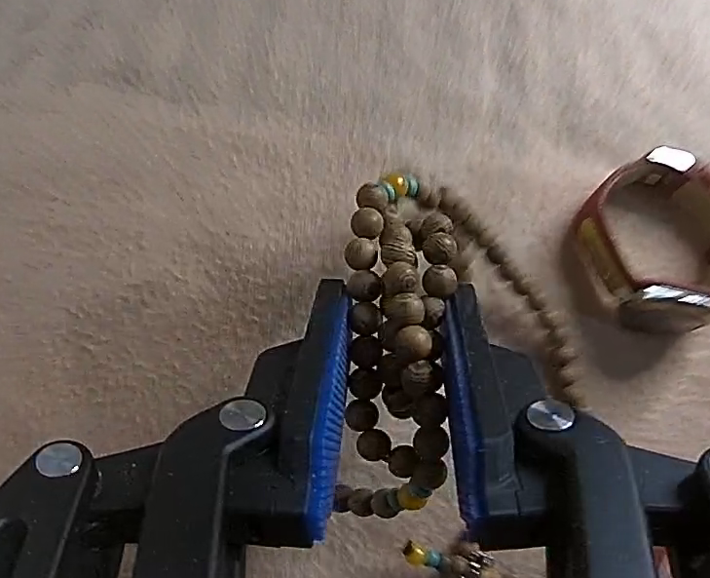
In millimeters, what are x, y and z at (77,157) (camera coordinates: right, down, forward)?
(-87, -37, 170)

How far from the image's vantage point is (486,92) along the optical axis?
19.1 cm

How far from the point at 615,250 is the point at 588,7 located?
0.354 feet

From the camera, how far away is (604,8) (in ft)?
0.68

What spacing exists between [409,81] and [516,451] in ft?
0.46

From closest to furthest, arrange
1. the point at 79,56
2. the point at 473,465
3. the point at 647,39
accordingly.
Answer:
the point at 473,465
the point at 79,56
the point at 647,39

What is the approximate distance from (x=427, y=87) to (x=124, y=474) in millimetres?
156

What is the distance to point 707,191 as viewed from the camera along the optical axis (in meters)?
0.17

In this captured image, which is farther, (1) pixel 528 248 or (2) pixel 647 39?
(2) pixel 647 39

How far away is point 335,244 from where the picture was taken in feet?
0.57

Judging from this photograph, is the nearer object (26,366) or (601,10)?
(26,366)

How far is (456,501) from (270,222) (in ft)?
0.32

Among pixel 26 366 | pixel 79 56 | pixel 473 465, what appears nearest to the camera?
pixel 473 465

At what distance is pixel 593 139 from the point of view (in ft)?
0.63

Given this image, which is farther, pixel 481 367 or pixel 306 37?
pixel 306 37

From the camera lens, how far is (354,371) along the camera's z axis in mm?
121

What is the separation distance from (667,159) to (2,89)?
0.22m

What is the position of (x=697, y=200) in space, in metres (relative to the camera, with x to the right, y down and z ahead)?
(0.116, -0.025, 0.179)

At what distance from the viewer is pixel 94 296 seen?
0.533 ft

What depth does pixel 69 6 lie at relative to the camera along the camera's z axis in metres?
0.18

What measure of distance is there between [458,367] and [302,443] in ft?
0.10

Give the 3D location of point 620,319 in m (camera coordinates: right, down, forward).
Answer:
(0.082, 0.012, 0.176)

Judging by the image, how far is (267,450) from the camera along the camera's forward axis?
0.08 m
